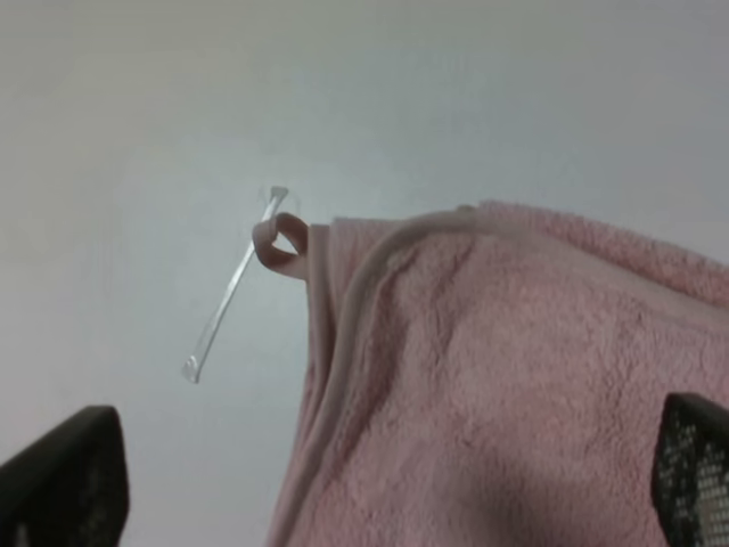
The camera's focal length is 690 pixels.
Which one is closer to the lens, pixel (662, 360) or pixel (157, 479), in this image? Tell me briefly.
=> Pixel (662, 360) is closer to the camera.
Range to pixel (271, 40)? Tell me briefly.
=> 10.8in, roughly.
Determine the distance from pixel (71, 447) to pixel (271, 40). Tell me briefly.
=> Around 8.5in.
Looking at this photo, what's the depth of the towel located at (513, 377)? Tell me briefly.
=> 7.1in or so.
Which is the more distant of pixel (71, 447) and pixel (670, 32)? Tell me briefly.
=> The farther one is pixel (670, 32).
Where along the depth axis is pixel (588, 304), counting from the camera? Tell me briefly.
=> Somewhere near 6.7in.
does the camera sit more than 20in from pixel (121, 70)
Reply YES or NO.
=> NO.
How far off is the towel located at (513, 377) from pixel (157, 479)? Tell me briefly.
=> 6.2in
